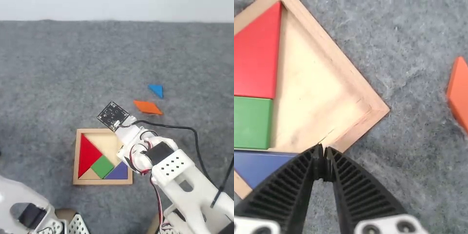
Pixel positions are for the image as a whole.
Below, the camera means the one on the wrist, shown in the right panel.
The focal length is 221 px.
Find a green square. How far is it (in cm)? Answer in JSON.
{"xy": [244, 121], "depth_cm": 15.6}
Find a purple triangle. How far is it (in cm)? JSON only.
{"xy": [261, 165], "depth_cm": 15.9}
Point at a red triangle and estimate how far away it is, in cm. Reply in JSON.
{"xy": [242, 63], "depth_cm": 15.8}
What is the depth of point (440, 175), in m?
0.179
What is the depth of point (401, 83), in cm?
17.6
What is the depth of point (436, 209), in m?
0.178
